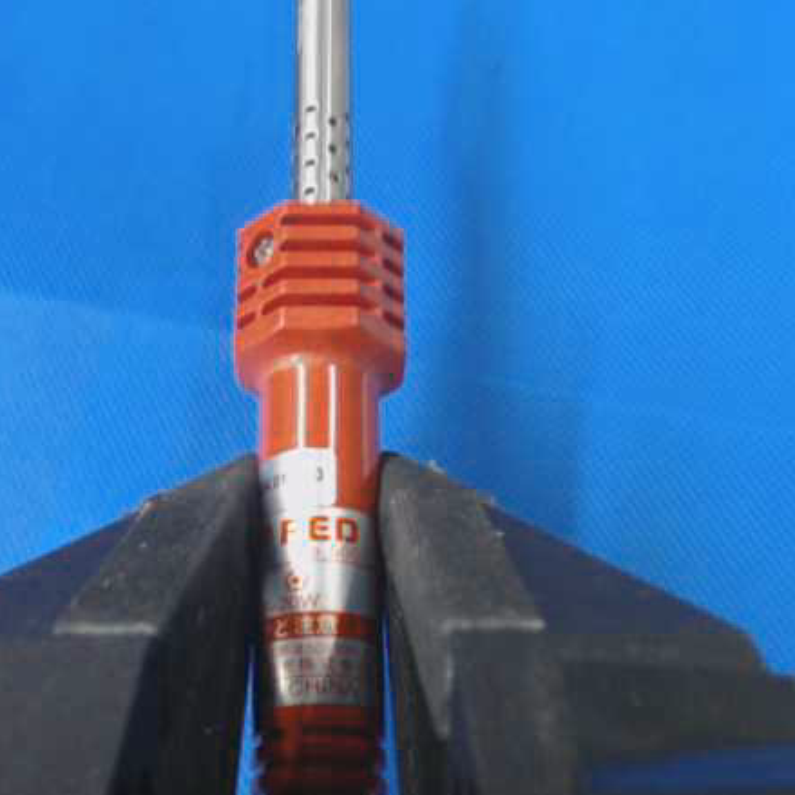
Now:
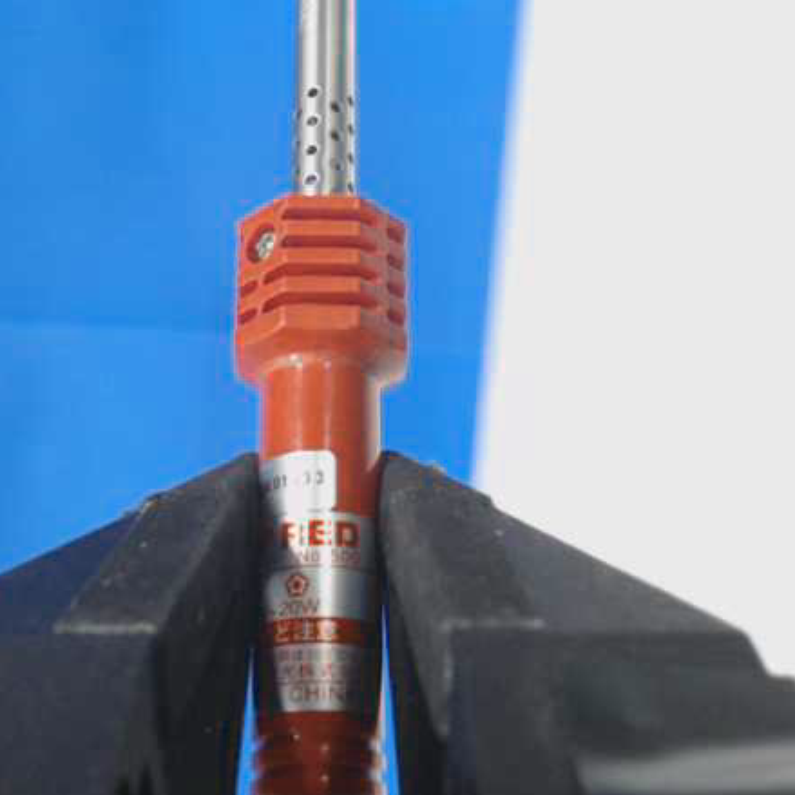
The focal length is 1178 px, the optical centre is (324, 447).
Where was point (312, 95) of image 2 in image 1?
moved
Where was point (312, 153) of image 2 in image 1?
moved
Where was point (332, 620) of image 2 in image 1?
moved
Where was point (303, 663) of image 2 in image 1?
moved
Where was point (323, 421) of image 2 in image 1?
moved
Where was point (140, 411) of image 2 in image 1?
[637, 482]
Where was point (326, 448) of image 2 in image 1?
moved
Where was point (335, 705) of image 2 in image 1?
moved
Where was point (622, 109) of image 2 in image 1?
out of view
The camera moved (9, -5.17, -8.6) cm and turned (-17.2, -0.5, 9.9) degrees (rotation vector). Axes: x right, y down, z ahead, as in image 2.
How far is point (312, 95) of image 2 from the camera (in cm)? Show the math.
Same point in image 1: it moved, so can't triangulate
Depth by eye ≈ 16.0 cm
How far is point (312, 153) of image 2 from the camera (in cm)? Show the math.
Same point in image 1: it moved, so can't triangulate
Depth by eye ≈ 15.8 cm
